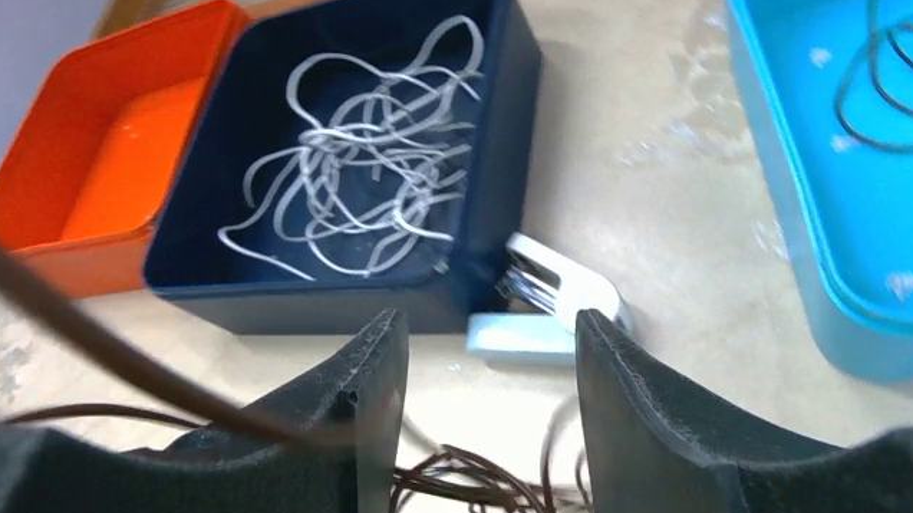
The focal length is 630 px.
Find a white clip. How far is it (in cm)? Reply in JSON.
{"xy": [550, 282], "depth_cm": 27.2}
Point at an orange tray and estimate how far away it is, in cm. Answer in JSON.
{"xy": [81, 183], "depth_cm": 47.8}
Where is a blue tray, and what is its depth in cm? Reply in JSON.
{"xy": [372, 25], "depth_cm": 37.8}
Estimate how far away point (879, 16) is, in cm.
28.3
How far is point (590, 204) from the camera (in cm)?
30.1
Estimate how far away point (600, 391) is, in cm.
11.1
